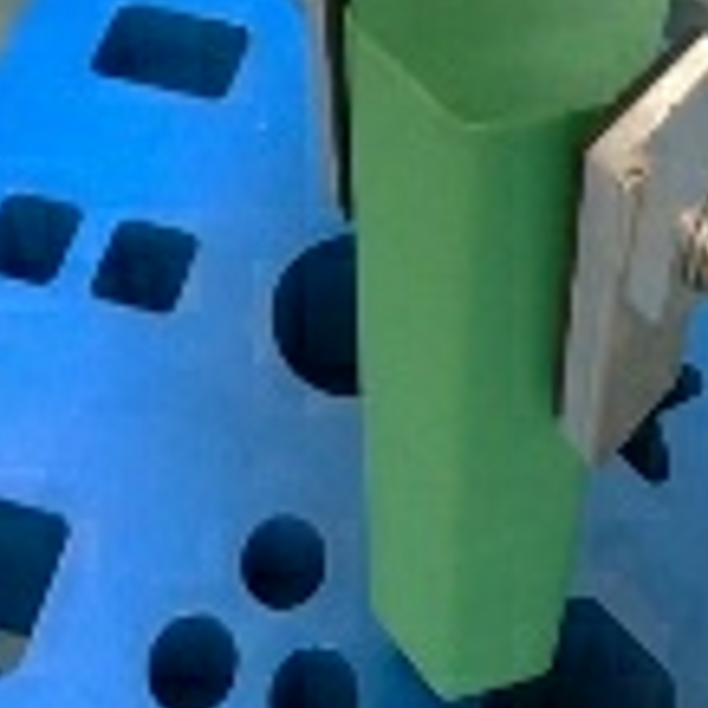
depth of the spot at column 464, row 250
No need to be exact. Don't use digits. Twelve centimetres.
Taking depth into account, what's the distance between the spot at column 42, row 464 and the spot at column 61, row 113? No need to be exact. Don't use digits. Ten centimetres.
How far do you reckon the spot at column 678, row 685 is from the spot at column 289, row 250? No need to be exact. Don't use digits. Thirteen centimetres.
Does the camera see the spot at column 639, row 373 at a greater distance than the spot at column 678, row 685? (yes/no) No.
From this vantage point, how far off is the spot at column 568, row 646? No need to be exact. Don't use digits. Twenty-three centimetres.
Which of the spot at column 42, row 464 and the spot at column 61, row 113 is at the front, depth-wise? The spot at column 42, row 464.
